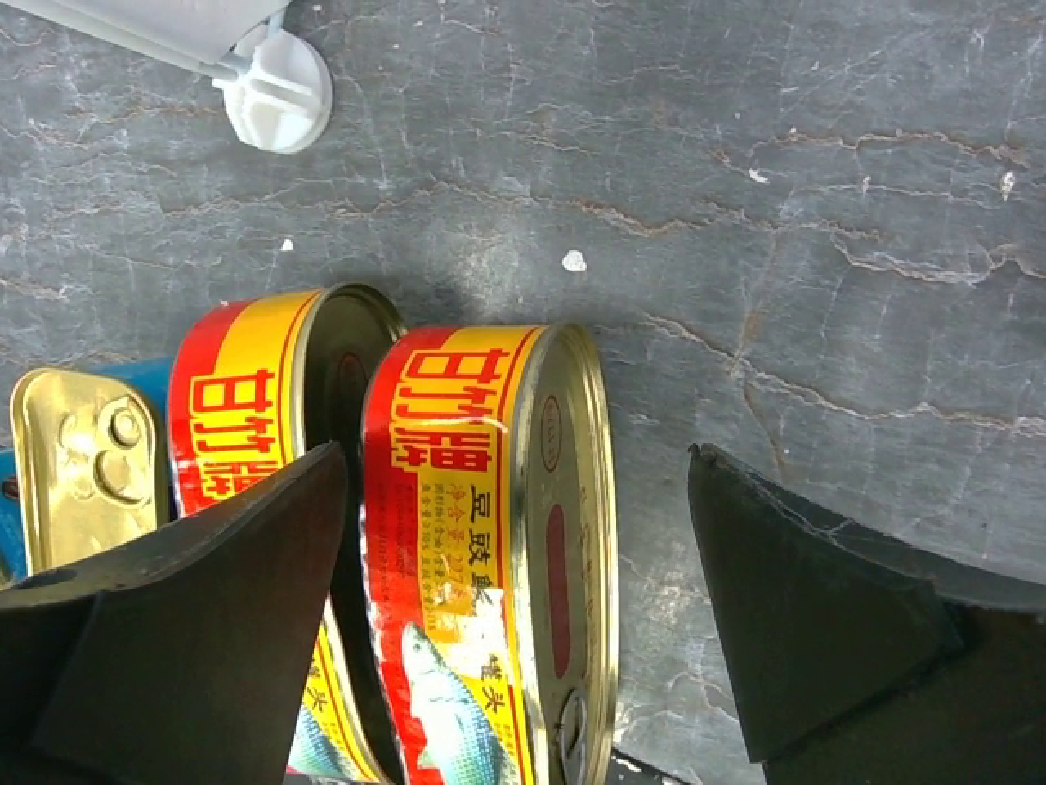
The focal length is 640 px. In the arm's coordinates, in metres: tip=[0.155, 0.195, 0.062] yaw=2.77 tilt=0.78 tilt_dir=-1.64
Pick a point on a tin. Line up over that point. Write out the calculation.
Tin: at (487, 535)
Going straight down, the gripper lands at: (514, 466)
Gap right in the picture ≈ -0.002 m
Gap up in the picture ≈ -0.011 m
Picture right, in the arm's axes = (cos(yaw), sin(yaw)) = (cos(2.77), sin(2.77)) = (-0.932, 0.363)
Picture up, in the arm's axes = (-sin(yaw), cos(yaw)) = (-0.363, -0.932)
Move = gap right · picture right + gap up · picture up = -0.002 · (-0.932, 0.363) + (-0.011) · (-0.363, -0.932) = (0.006, 0.010) m
Target = tip + move = (0.155, 0.195) + (0.006, 0.010) = (0.161, 0.205) m
Distance to move = √(0.006² + 0.010²) = 0.012 m
Lined up before moving (within 0.02 m)? 0.012 < 0.02, so yes
